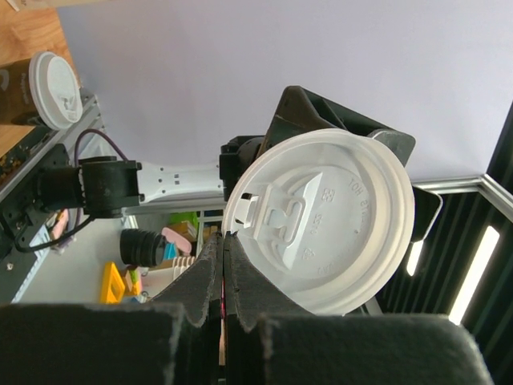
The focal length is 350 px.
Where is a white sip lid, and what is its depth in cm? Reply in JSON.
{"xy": [318, 216], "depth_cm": 17.8}
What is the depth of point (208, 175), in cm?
56.7
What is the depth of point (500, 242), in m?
2.639
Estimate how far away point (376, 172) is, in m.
0.168
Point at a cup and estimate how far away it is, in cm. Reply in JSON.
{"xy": [23, 92], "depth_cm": 37.5}
